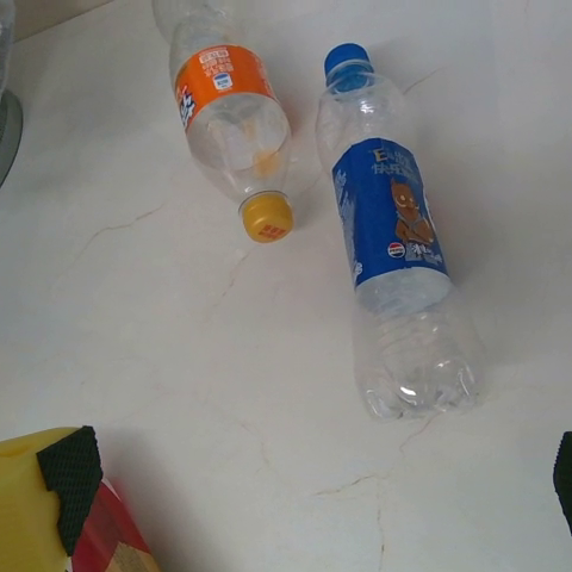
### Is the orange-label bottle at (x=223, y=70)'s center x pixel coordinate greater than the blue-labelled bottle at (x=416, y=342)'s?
No.

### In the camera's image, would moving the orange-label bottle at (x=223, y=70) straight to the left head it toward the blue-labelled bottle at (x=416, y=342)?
No.

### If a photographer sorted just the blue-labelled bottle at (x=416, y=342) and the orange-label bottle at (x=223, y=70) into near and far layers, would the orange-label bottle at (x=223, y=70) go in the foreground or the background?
The background.

